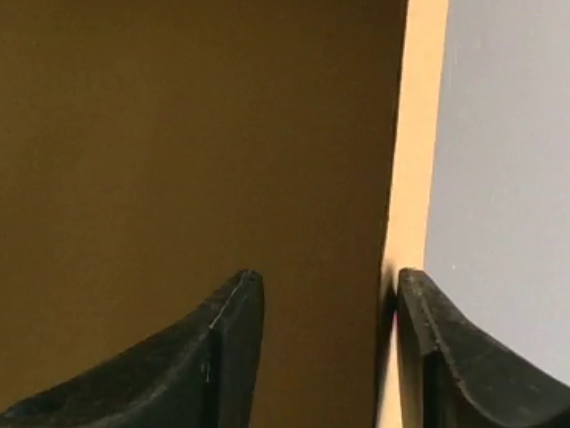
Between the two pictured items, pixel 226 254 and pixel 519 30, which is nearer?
pixel 226 254

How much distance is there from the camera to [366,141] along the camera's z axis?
203 mm

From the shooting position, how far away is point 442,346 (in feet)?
0.31

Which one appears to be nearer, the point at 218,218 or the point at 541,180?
the point at 218,218

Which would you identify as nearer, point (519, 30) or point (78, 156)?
point (78, 156)

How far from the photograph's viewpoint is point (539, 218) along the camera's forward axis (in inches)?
21.49

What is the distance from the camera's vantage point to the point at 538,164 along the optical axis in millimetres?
542

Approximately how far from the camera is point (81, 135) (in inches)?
9.48

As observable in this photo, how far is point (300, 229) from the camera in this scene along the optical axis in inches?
8.13

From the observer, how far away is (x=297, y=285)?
0.667ft

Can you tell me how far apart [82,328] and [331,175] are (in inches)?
3.77

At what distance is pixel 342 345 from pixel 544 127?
1.354 ft

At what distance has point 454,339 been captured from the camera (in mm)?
97

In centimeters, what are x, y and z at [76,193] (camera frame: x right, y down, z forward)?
(-7.0, -0.7, 23.7)

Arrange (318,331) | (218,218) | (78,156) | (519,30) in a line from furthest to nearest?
1. (519,30)
2. (78,156)
3. (218,218)
4. (318,331)

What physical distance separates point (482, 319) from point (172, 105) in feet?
1.39

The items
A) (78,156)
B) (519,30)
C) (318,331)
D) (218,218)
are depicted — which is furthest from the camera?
(519,30)

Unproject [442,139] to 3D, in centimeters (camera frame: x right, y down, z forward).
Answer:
(13.8, -6.4, 57.1)

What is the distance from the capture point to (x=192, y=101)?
9.00 inches

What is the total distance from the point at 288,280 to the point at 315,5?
8.9 centimetres

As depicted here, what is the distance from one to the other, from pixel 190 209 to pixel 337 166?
0.05 meters

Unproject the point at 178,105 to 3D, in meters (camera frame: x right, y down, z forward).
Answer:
(-0.035, -0.036, 0.230)
